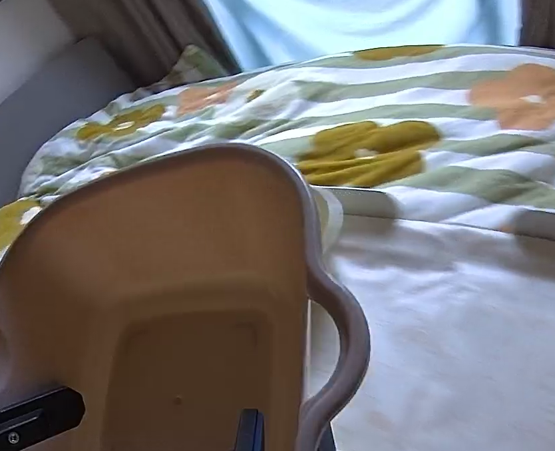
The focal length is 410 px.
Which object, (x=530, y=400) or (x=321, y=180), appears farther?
(x=321, y=180)

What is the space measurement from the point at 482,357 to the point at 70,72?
1674 millimetres

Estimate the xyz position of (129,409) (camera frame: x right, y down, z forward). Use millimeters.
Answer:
(-66, 78, 157)

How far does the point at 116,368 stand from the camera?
0.17 meters

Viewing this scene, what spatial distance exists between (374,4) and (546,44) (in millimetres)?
592

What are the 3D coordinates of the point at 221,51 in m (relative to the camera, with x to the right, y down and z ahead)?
(-0.230, -0.743, 1.604)

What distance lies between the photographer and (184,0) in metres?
1.44

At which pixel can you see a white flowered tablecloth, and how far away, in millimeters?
(513, 372), 231 millimeters

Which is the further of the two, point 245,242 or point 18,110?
point 18,110

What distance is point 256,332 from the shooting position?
153 millimetres

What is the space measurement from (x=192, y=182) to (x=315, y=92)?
37.86 inches

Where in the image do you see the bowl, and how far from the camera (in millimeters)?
(180, 292), 173 millimeters

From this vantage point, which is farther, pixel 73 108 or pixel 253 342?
pixel 73 108

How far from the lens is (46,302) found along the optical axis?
0.538ft

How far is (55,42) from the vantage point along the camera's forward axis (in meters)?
1.43

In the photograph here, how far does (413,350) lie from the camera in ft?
0.90

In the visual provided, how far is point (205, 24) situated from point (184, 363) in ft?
5.38

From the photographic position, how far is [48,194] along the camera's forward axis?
43.36 inches

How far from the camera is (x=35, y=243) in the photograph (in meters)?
0.16
